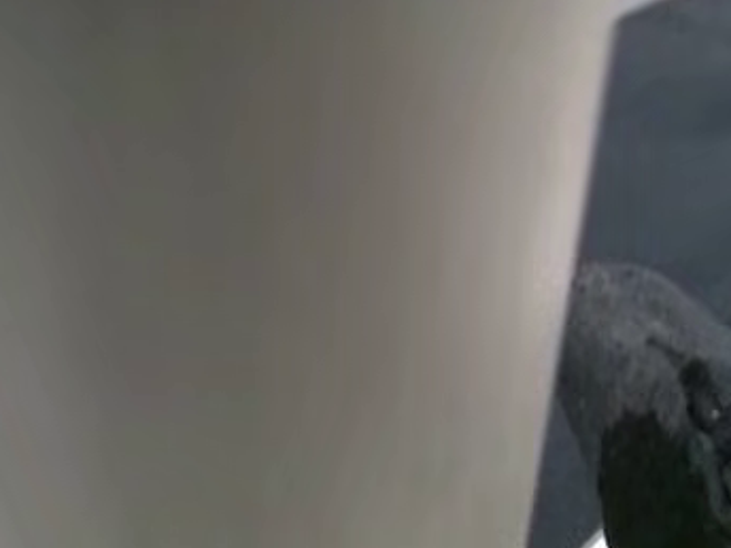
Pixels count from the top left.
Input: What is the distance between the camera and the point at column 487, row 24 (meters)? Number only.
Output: 0.047
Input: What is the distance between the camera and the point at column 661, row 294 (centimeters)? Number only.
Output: 8.5
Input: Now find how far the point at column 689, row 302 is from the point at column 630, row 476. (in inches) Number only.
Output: 0.7
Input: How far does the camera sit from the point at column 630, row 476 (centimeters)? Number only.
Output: 7.5
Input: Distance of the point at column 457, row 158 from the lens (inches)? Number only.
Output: 2.0
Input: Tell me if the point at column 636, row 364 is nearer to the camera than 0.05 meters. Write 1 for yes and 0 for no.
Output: 0
